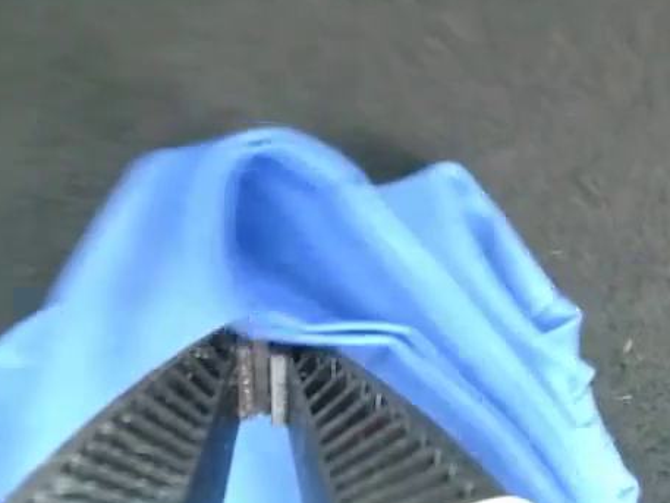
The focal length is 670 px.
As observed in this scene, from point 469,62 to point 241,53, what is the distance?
47mm

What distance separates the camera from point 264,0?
0.136 meters

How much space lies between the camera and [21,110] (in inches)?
5.60

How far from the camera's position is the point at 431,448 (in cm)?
9.4

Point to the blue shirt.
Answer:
(313, 241)

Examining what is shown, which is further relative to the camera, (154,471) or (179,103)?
(179,103)

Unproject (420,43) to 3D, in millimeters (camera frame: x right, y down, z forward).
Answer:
(17, -42, 135)

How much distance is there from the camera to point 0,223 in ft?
0.479

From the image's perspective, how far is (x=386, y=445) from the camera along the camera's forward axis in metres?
0.095

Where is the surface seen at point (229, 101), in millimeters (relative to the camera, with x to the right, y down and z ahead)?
(-22, -31, 139)

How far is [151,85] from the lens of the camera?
0.140m

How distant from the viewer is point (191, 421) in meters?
0.099

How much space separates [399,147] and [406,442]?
0.065 m

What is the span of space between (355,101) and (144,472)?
0.083m

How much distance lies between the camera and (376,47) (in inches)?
5.34

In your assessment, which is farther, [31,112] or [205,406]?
[31,112]

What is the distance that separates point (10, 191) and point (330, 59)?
75mm
